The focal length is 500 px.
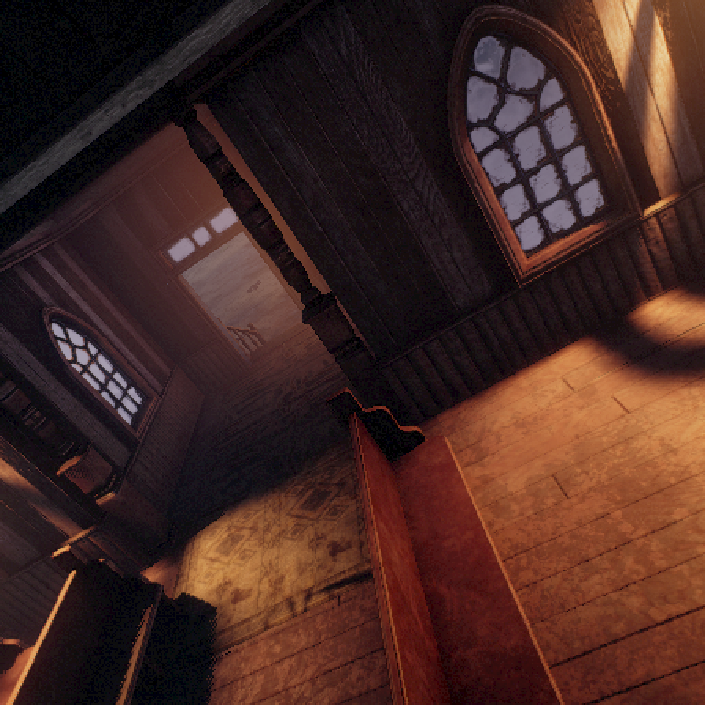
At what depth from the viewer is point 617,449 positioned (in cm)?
401

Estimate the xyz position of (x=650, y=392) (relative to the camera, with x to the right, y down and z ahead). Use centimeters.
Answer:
(236, 31, 426)

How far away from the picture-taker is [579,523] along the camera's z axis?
371cm

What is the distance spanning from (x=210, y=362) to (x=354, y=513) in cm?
538

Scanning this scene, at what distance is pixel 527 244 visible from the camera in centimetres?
939

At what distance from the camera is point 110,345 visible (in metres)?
7.59

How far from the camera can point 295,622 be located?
4303 mm

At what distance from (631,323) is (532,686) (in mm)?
3536

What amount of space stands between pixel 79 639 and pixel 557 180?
11310 millimetres

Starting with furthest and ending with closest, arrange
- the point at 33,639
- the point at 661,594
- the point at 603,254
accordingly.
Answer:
1. the point at 33,639
2. the point at 603,254
3. the point at 661,594

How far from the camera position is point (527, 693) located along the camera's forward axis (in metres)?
2.58

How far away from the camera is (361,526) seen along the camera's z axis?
472 cm

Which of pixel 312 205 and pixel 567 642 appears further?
pixel 312 205

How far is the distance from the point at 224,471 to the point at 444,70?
213 inches

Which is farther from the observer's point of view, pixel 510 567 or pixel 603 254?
pixel 603 254

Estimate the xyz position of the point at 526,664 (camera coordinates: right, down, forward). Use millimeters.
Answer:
(863, 1575, 2677)

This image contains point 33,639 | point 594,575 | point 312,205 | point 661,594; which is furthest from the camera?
point 33,639

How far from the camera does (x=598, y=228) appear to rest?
4680 mm

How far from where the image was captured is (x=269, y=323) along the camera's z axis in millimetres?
14048

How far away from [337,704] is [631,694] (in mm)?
1854

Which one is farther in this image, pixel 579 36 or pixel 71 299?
pixel 71 299

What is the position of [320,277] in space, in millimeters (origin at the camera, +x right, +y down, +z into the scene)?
(-603, -1325, 8805)

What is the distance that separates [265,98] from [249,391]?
547 cm
